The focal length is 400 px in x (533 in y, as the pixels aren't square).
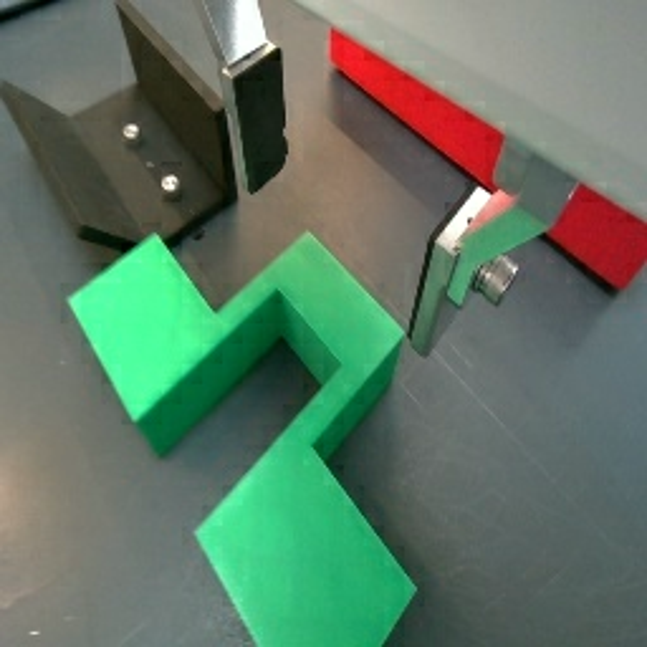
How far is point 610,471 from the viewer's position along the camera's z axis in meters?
0.17

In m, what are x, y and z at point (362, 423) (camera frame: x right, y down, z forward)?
(0.021, 0.035, 0.181)

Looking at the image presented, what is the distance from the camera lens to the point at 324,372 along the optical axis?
178 mm

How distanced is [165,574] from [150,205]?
0.503ft

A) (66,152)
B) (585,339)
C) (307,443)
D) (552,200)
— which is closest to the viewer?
(552,200)

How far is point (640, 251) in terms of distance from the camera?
19.3 cm

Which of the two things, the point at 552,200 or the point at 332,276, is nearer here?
the point at 552,200

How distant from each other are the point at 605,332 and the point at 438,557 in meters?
0.13

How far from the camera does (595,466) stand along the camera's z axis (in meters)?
0.17

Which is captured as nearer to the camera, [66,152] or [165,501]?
[165,501]

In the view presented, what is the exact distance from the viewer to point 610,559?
15.7cm

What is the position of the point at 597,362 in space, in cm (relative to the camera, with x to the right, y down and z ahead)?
(14.1, 1.5, 19.6)

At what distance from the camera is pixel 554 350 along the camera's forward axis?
0.20 m

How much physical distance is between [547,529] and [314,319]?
0.382 ft

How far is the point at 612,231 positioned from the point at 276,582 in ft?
0.67

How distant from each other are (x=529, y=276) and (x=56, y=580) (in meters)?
0.25

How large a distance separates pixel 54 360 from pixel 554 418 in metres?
0.24

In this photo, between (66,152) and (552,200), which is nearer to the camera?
(552,200)

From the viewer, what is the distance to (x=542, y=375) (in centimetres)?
19.2

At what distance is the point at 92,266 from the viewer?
22.0 centimetres

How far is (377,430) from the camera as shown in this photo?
179mm

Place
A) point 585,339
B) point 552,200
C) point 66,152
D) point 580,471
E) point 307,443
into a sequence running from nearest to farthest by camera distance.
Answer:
point 552,200 < point 307,443 < point 580,471 < point 585,339 < point 66,152

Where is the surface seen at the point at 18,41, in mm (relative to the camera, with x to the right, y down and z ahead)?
(-243, -173, 320)
